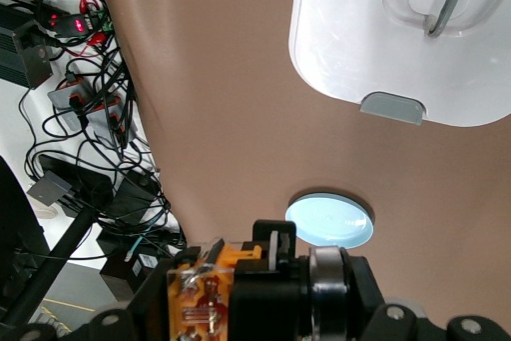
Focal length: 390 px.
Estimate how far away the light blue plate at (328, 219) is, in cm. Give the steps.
True size ≈ 18.0 cm
Opposite edges: (285, 216), (371, 222)
Apparent size = √((371 − 285)² + (222 − 216)²) = 86 px
Depth = focal length × true size / apparent size = 390 × 18.0 / 86 = 81.6 cm
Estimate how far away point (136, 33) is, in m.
0.59
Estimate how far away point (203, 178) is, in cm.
81.1
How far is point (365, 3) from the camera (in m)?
0.33
